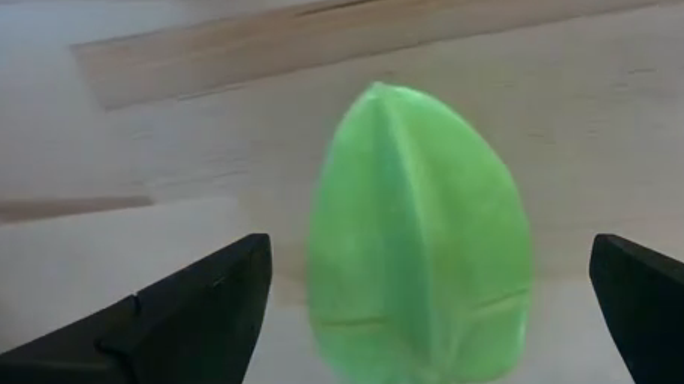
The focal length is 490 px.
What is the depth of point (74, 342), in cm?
6.0
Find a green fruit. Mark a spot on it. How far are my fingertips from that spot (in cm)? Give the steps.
Where the fingertips would meet: at (442, 259), depth ~ 11.0 cm
Green fruit: at (418, 253), depth ~ 9.6 cm
Forward = object depth - fingertip depth = 9.6 - 11.0 = -1.4 cm
Right of the fingertips ~ -0.6 cm
Down from the fingertips ~ -0.3 cm
Total distance = sqrt(forward**2 + right**2 + down**2) = sqrt((-1.4)**2 + (-0.6)**2 + (-0.3)**2) = 1.6 cm
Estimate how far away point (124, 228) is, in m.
0.133
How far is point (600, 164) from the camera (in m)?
0.121
